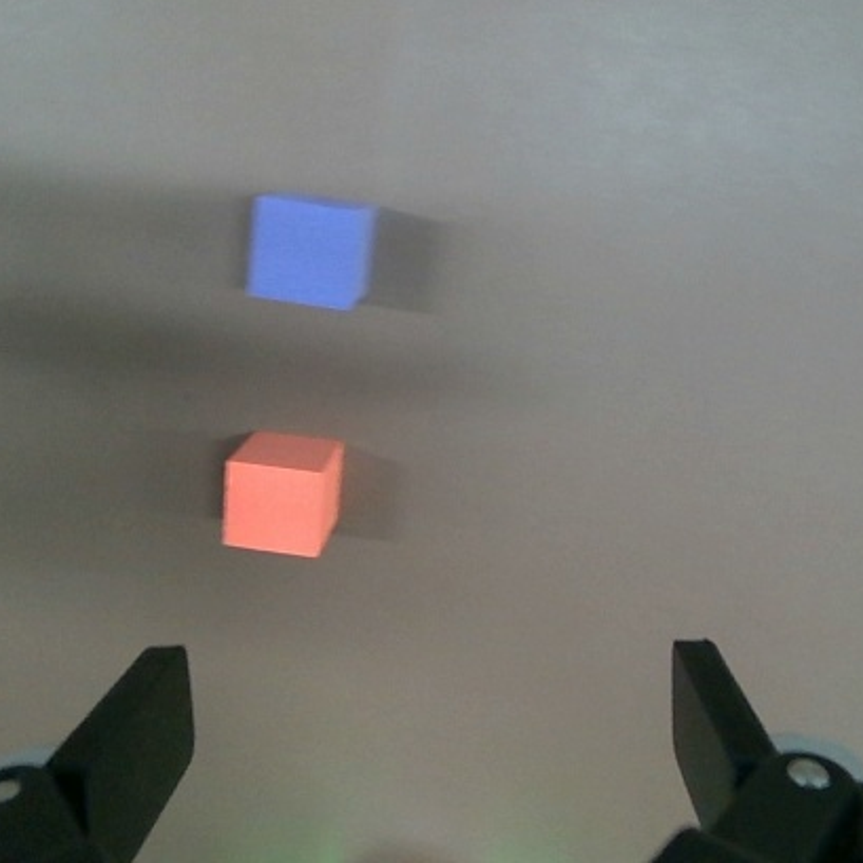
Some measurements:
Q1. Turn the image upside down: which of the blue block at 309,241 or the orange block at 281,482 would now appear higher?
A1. the orange block

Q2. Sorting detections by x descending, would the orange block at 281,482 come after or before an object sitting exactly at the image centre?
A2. after

